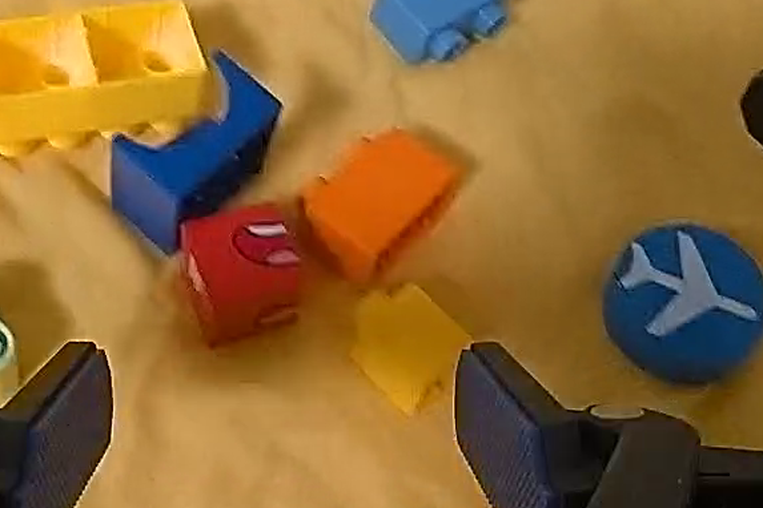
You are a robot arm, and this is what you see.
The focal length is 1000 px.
Prompt: Does the light blue brick at (x=441, y=0) need to move down or up in the image so that it reaches the small yellow brick at (x=408, y=346)?
Response: down

Prompt: For the white plane, the stationary target, which direction must the orange brick at (x=380, y=198) be moved horizontally in the image?
Response: right

Prompt: Is the orange brick at (x=380, y=198) too broad to fit between fingers with a 54 mm opening? Yes or no?
Response: no

Prompt: Without touching the camera, which way should the red block at (x=243, y=274) be moved sideways so that it's centred horizontally in the frame?
Response: right

Prompt: The red block at (x=243, y=274) narrower than 10 mm? Yes or no?
Response: no

